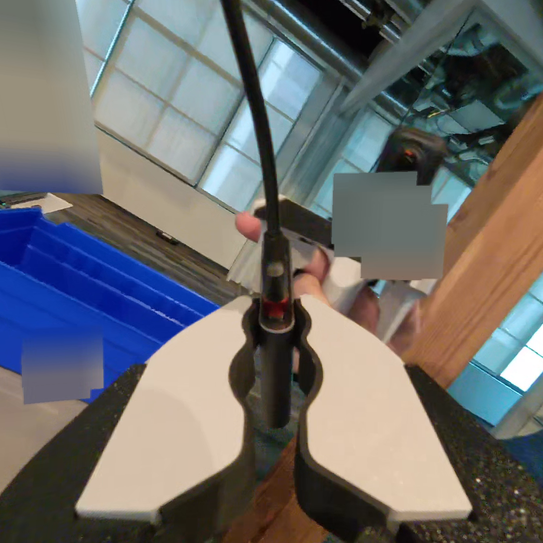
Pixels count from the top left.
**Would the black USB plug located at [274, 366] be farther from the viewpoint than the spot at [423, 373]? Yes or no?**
yes

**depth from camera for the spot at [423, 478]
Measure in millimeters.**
62 mm

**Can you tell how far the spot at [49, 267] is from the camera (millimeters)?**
532 mm

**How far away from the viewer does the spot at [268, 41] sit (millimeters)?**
5016 mm

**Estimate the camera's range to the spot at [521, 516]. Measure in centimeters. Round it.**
6 cm

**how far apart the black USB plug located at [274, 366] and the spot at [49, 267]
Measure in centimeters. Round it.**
51 cm

